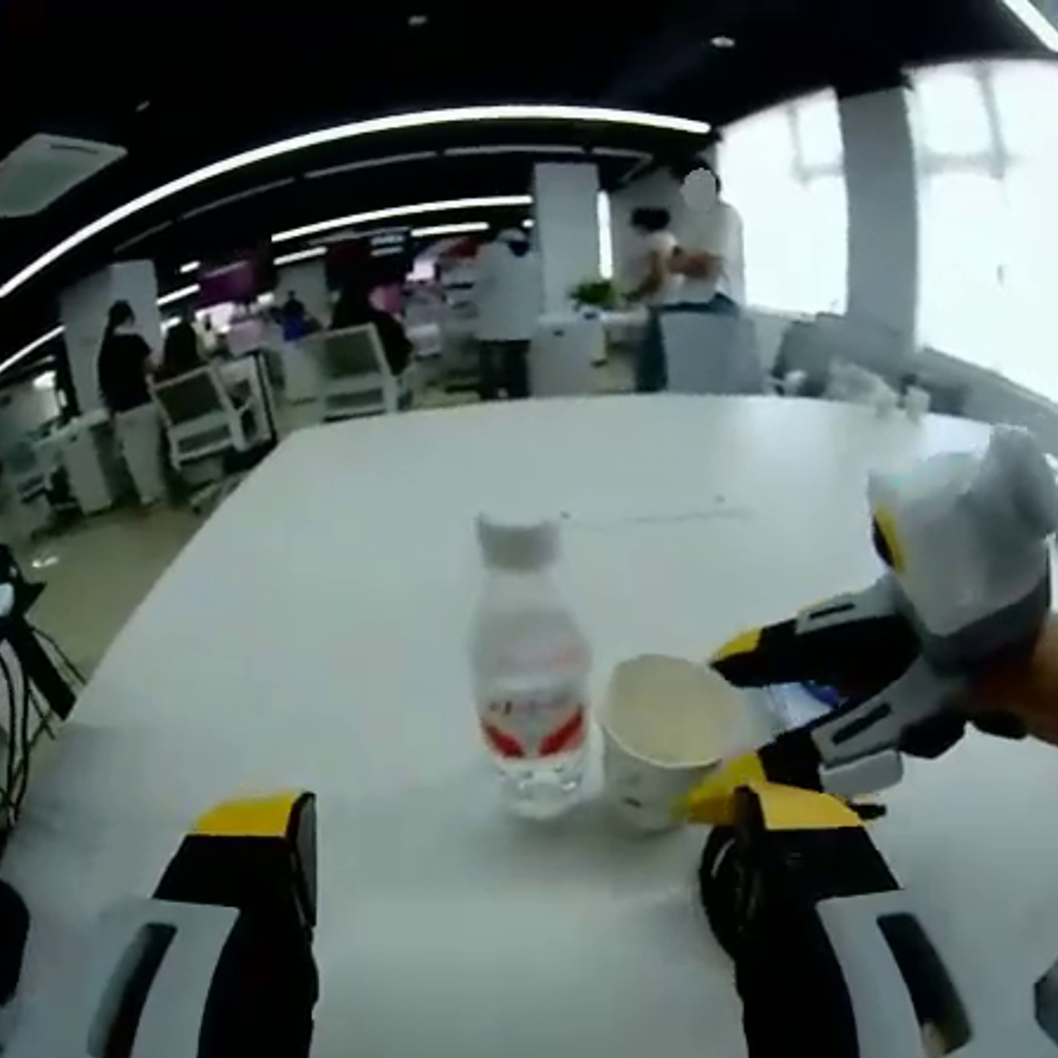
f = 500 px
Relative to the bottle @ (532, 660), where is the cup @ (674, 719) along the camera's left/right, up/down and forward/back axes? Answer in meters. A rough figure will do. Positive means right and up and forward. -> +0.08, -0.04, +0.05
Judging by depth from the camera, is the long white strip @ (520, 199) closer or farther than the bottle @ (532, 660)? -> farther
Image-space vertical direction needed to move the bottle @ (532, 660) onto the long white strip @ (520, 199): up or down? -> up
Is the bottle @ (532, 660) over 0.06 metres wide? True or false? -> False.
